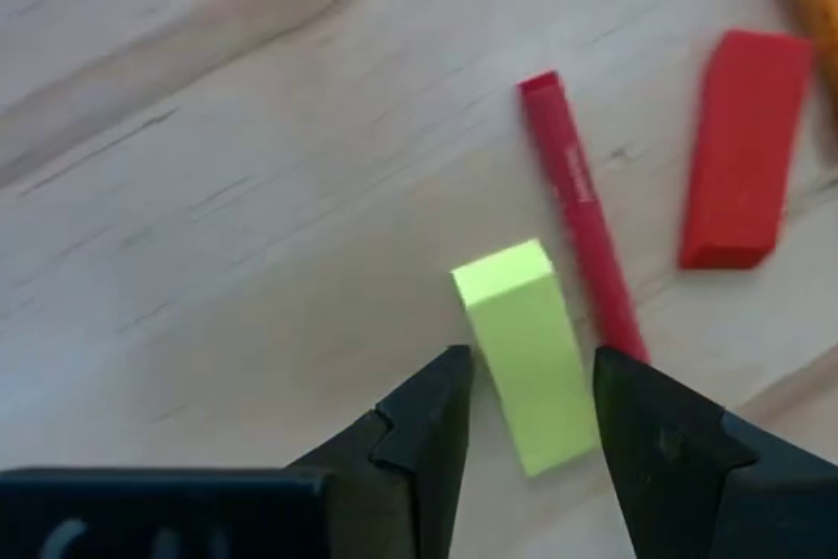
Input: Swinging the camera to the right, is the red eraser near <742, 148> lost from view later or earlier than the middle of the current shot?
Output: Later.
Input: If you had to nudge the red eraser near <742, 148> out of the gripper's reach, which direction, left or right, in the camera frame would you nudge it?
Output: Right.
